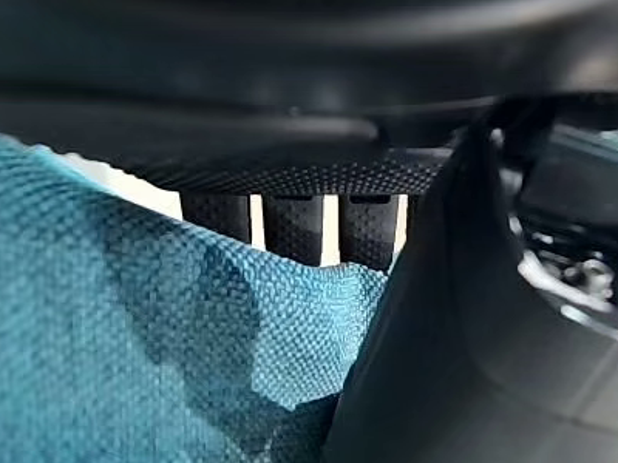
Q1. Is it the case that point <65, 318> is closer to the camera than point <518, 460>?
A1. No

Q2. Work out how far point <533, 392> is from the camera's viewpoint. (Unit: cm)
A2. 6.5 cm

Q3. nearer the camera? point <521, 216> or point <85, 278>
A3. Point <521, 216>

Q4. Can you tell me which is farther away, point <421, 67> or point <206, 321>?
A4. Point <206, 321>

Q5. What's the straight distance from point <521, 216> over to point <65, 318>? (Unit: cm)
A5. 9.1 cm

